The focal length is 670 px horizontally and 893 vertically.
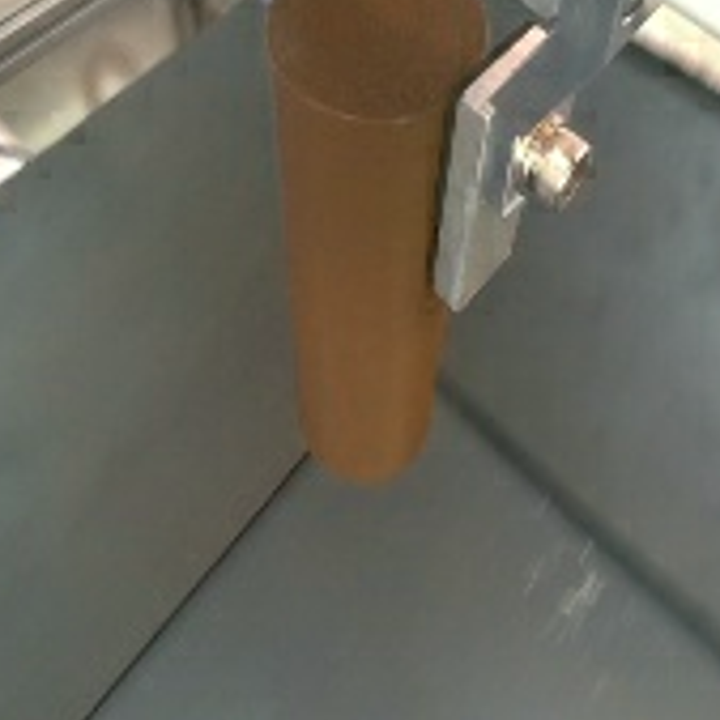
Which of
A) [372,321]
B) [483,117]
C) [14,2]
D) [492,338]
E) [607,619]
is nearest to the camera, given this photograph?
[483,117]

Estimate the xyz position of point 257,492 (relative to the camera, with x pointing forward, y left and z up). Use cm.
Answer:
(43.5, 6.6, -6.4)

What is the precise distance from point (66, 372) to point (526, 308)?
28.6cm

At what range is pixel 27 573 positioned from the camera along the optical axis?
356mm

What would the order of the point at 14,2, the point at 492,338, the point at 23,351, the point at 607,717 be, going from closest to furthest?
the point at 23,351
the point at 607,717
the point at 492,338
the point at 14,2

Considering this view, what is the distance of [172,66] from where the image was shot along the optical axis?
39.2 cm

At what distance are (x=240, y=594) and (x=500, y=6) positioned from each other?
1.093 ft

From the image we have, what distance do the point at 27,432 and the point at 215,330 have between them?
0.375 feet

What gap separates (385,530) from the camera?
436mm

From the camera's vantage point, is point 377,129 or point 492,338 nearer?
point 377,129

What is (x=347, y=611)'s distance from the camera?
412 millimetres

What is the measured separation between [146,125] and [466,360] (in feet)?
0.785

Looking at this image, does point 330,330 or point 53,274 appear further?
point 53,274

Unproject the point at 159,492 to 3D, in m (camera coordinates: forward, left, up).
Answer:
(0.395, 0.119, -0.058)

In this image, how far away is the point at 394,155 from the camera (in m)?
0.116

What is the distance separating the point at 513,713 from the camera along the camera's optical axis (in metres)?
0.387

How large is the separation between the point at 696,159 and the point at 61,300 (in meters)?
0.373

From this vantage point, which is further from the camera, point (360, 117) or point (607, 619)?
point (607, 619)

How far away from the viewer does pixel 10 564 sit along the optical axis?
351mm

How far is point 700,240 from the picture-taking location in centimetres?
39.7

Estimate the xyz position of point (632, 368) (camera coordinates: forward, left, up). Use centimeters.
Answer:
(41.6, -16.9, -0.4)

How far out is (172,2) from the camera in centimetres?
90.5

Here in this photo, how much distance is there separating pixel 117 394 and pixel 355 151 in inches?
11.82
